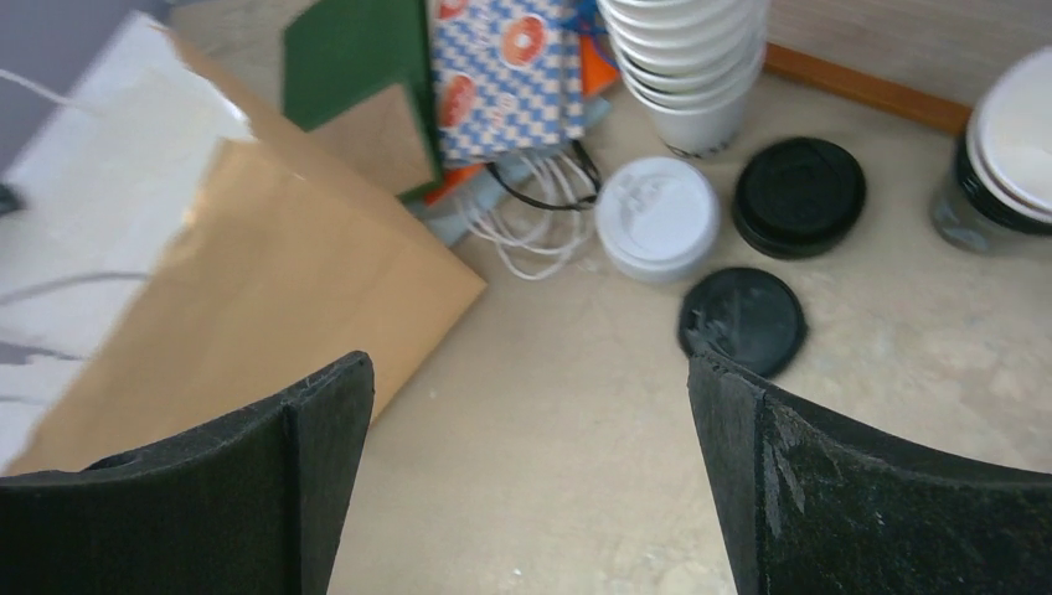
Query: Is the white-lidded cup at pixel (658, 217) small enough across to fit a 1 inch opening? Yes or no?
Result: No
